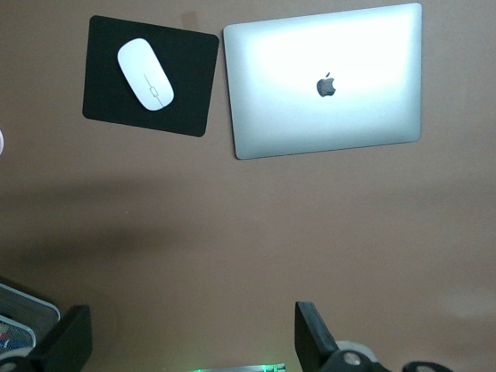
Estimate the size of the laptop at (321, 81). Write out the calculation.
Physical span ≈ 30.2 cm
Edge pixels: (229, 91), (420, 71)
Apparent span = sqrt((420 - 229)^2 + (91 - 71)^2) = 192 px
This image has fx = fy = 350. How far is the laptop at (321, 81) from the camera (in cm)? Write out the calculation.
Distance from the camera = focal length * physical span / apparent span = 350 * 30.2 / 192 = 55.1 cm
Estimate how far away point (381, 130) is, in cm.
56.1
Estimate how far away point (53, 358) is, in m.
0.116
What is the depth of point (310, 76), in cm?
54.4
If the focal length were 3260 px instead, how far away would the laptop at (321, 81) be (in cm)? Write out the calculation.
Distance from the camera = focal length * physical span / apparent span = 3260 * 30.2 / 192 = 512.8 cm
